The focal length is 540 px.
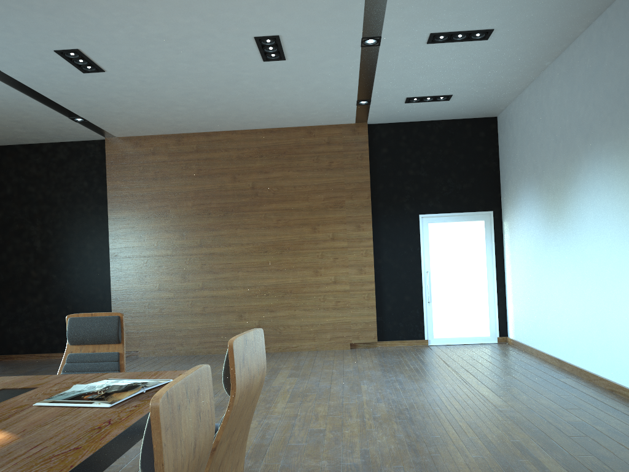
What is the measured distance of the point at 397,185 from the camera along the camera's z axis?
9021mm

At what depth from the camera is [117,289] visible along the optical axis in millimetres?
9162

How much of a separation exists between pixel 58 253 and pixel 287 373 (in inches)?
193

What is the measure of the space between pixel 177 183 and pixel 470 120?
4.98 meters

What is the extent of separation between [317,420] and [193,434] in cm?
378

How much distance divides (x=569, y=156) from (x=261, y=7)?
380cm

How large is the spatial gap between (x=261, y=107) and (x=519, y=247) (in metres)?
4.33

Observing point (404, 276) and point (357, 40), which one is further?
point (404, 276)

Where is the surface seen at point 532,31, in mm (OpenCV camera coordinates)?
(2272, -2387, 5662)

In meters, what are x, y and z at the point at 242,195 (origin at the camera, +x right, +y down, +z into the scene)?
(-1.20, -1.09, 9.06)

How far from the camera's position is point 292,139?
29.6 ft

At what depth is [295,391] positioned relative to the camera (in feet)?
19.8

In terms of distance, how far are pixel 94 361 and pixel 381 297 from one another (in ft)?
19.8

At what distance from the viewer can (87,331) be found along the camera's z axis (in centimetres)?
359

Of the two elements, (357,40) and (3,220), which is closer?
(357,40)

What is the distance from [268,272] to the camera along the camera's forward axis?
9021mm

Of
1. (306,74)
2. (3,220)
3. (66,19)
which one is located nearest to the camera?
(66,19)

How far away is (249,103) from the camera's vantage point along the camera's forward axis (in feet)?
25.1

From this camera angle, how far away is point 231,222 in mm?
9067

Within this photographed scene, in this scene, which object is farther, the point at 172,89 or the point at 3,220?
the point at 3,220

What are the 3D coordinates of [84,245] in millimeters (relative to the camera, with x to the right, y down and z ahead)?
(-3932, -267, 9301)

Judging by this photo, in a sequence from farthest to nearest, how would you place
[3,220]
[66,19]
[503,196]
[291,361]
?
[3,220]
[503,196]
[291,361]
[66,19]

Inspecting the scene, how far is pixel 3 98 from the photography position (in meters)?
7.01
